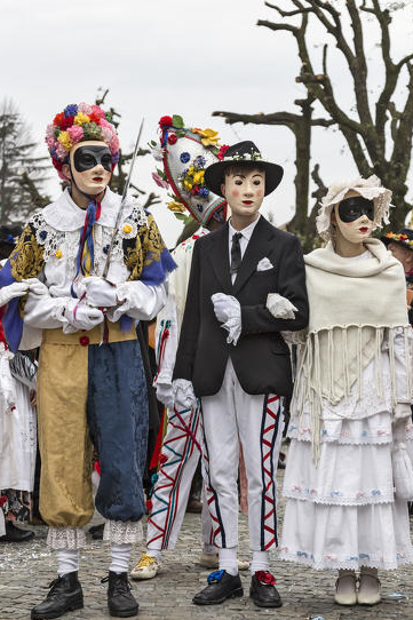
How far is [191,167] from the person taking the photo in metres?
6.22

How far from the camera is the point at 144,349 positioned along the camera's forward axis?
6.71 meters

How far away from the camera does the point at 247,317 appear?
498cm

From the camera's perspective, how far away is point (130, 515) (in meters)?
4.79

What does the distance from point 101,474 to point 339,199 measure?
1.75 meters

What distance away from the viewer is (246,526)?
7.30 m

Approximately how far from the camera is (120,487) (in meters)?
4.78

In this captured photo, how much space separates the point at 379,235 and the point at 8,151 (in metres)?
22.4

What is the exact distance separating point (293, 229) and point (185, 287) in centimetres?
986

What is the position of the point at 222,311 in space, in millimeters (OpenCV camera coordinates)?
(76, 8, 5028)

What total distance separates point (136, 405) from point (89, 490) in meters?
0.45

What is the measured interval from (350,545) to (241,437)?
2.42 ft

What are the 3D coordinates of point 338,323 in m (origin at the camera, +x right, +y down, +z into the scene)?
(0.63, 0.06, 5.03)

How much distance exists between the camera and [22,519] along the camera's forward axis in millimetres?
6674

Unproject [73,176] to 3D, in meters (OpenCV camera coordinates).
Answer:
(-0.63, -0.64, 5.02)

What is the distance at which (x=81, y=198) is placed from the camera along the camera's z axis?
5.06 meters

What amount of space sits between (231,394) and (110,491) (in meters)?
0.78

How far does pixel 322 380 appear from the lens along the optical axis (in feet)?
16.6
